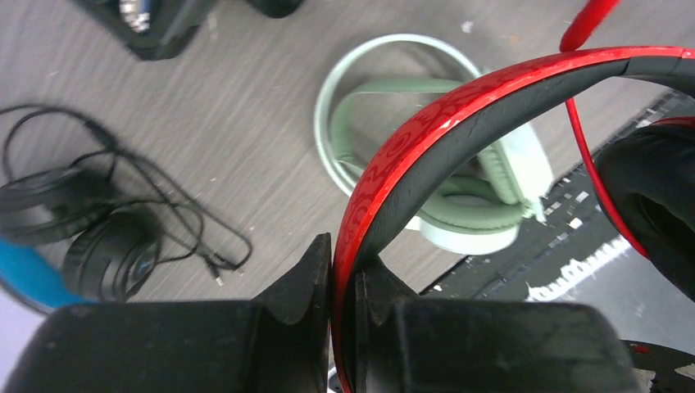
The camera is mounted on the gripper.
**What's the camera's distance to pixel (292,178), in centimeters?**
The depth is 40.1 cm.

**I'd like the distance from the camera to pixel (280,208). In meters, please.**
0.417 m from the camera.

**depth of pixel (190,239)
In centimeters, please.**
That's 43.8 cm.

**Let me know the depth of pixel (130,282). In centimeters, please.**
38.1 cm.

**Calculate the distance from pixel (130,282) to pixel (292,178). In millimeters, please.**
Best guess: 207 mm.

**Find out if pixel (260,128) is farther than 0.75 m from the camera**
no

